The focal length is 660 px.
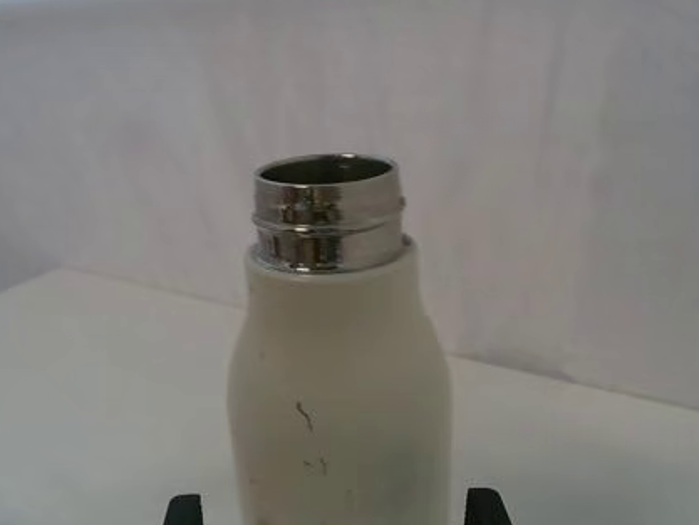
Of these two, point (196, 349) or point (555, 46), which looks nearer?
point (555, 46)

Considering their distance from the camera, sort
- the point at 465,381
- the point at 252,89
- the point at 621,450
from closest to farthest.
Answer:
the point at 621,450 → the point at 465,381 → the point at 252,89

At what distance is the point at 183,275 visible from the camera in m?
0.659

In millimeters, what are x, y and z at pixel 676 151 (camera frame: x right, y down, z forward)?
(193, -65, 405)

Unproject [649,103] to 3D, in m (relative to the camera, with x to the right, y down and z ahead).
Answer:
(0.176, -0.093, 0.403)

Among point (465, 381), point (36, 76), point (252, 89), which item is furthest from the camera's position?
point (36, 76)

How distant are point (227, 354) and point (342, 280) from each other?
16.44 inches

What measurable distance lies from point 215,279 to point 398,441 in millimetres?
488

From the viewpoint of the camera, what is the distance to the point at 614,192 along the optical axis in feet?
1.407

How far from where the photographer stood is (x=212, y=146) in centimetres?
57.9

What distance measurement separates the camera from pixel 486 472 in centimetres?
40.1

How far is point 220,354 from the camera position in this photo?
1.846ft

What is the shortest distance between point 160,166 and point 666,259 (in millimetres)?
434

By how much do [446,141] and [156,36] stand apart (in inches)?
10.85

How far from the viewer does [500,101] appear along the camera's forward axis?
445 millimetres

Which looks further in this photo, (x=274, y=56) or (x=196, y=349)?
(x=196, y=349)

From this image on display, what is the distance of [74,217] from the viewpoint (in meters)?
0.711

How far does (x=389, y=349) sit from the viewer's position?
0.559ft

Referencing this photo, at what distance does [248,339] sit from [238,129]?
407 mm

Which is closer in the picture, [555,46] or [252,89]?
[555,46]

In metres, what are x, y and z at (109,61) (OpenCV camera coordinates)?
(-0.221, -0.185, 0.605)

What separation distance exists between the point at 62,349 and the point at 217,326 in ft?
0.468

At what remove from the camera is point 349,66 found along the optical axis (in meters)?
0.491
